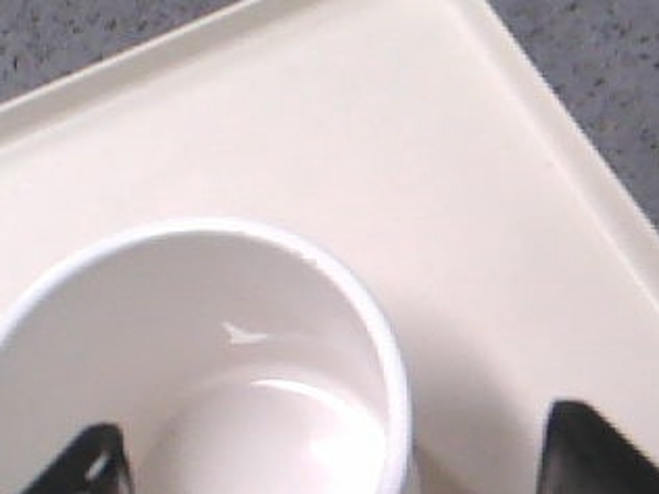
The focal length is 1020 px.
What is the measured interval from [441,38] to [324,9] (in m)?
0.04

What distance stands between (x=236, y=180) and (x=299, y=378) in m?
0.07

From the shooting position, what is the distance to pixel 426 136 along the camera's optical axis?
335 mm

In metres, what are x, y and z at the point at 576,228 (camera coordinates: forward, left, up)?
(0.311, -0.075, 0.006)

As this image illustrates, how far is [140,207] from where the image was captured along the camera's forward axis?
1.114ft

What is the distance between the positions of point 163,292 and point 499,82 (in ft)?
0.48

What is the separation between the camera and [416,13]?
0.36 meters

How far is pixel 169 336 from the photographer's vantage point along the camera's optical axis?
267 millimetres

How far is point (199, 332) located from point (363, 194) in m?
0.08

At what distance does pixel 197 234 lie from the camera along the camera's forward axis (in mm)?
230

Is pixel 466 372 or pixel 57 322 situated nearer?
pixel 57 322

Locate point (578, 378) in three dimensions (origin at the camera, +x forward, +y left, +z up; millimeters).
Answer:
(290, -70, -37)

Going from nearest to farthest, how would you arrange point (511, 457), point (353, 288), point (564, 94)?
1. point (353, 288)
2. point (511, 457)
3. point (564, 94)

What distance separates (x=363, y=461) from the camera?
0.29m

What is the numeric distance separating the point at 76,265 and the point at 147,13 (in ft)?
0.58

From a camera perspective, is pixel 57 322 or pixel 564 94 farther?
pixel 564 94

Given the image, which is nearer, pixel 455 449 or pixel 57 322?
pixel 57 322

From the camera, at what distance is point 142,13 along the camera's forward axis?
38.2 cm

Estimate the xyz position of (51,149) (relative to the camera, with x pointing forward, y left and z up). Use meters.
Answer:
(0.356, 0.097, 0.034)

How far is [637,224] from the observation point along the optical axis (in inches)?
11.81

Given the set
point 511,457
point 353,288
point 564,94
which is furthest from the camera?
point 564,94

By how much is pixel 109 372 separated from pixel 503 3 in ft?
0.63

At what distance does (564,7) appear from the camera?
35.3 centimetres
